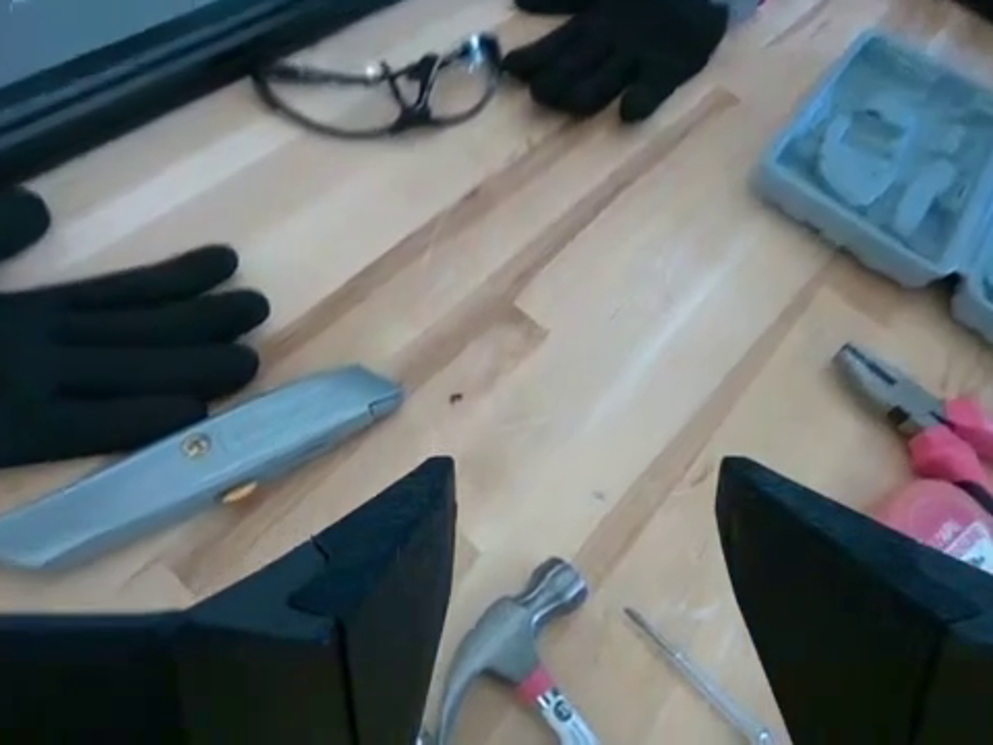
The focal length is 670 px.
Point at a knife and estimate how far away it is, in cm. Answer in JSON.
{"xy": [203, 468], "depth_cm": 24.3}
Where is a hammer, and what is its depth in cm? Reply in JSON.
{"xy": [497, 648], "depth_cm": 22.9}
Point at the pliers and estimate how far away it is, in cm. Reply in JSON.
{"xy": [952, 433], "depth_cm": 31.8}
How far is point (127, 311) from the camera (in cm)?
27.4
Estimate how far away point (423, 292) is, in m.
0.318
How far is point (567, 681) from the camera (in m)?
0.243
